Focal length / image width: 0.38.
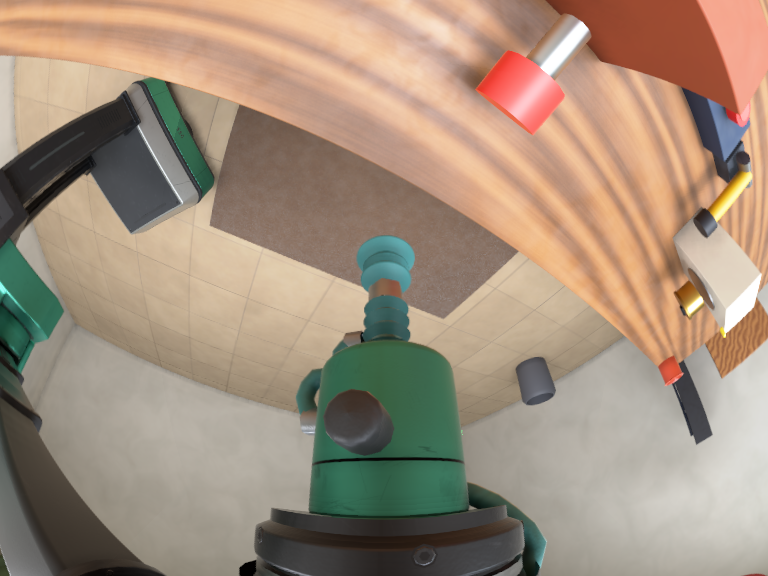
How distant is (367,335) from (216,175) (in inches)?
50.64

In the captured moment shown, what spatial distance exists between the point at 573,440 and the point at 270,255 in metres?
2.939

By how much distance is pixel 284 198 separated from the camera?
3.716 ft

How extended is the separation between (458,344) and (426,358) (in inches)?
78.33

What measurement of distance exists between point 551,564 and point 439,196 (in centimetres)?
331.1

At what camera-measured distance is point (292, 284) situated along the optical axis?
1.523 m

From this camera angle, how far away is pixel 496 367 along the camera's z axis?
7.340 ft

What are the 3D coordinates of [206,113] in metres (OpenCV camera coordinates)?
(-0.690, -0.678, 0.838)

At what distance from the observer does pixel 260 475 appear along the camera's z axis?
7.721ft

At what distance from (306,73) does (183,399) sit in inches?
129.26

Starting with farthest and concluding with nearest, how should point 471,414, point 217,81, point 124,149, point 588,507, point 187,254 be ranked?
point 471,414, point 588,507, point 187,254, point 124,149, point 217,81

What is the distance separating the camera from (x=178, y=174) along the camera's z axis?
2.660ft

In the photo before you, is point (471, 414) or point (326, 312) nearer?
point (326, 312)

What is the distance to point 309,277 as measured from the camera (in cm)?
148.6

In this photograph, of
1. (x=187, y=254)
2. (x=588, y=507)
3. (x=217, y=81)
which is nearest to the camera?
(x=217, y=81)

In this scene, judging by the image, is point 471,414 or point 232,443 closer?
point 232,443

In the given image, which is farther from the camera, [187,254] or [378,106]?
[187,254]

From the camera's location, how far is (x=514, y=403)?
2.904 m

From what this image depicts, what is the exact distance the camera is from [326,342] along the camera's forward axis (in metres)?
1.928

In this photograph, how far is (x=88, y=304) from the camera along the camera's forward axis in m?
1.691

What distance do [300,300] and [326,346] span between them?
1.606 feet

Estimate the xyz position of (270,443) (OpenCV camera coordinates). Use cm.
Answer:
(-121.5, 166.4, 263.8)

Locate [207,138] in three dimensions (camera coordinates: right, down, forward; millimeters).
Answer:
(-714, -604, 914)
